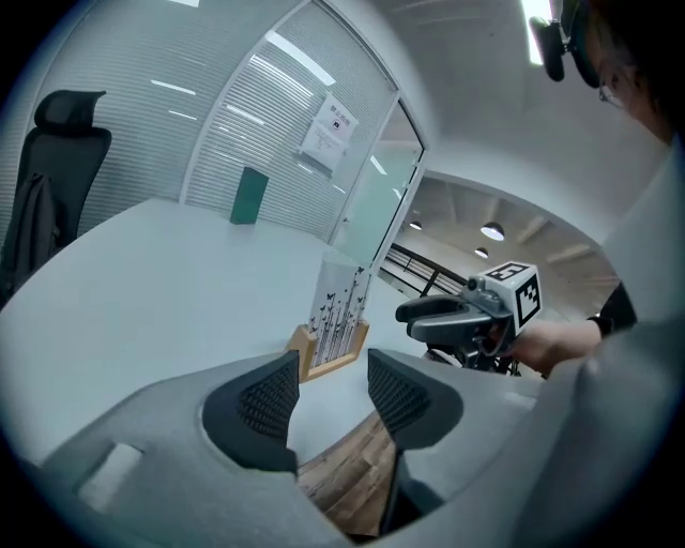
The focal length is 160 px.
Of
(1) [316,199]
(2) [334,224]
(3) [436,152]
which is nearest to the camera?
(1) [316,199]

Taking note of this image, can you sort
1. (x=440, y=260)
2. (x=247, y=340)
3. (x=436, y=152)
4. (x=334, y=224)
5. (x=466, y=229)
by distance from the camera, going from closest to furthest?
(x=247, y=340) → (x=334, y=224) → (x=436, y=152) → (x=466, y=229) → (x=440, y=260)

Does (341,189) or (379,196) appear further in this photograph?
(379,196)

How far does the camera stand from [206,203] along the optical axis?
674mm

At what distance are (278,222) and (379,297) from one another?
84.6 centimetres

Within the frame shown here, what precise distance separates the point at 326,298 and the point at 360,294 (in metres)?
0.054

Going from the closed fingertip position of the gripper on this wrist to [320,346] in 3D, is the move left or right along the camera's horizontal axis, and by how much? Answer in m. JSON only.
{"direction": "left", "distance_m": 0.031}

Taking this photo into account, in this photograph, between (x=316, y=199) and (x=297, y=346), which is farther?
(x=316, y=199)

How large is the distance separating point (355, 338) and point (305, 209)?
108.8 centimetres

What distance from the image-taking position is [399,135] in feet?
4.793

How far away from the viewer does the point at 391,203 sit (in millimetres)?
1950

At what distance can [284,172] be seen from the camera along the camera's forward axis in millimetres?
883

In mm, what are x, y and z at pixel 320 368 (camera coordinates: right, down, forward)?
(-24, 118, 179)

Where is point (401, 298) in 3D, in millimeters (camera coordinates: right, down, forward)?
(256, 109, 646)

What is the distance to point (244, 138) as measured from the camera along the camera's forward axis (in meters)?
0.636

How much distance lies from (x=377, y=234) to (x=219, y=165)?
1816mm

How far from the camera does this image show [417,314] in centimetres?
22.2

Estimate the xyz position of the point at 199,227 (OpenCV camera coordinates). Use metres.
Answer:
(-0.475, -0.151, 0.433)

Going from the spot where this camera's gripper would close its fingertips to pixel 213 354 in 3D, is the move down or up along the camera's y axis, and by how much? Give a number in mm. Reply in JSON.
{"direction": "down", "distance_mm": 37}

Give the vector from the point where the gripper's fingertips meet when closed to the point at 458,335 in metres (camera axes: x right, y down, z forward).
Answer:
(0.125, 0.018, 0.041)

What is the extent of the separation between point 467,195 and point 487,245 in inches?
78.69

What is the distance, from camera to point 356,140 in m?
1.080

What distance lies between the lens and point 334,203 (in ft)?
4.142

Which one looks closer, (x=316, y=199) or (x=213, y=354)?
(x=213, y=354)

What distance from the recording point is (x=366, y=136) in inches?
43.76

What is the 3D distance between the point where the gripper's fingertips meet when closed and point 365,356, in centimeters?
15.8

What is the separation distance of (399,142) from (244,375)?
7.469ft
